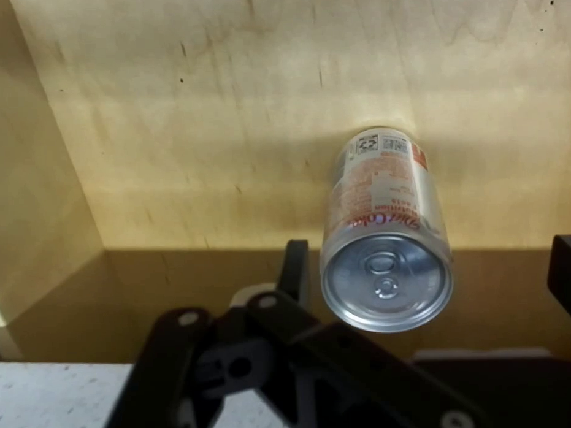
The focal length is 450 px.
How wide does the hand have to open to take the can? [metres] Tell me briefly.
0.051 metres

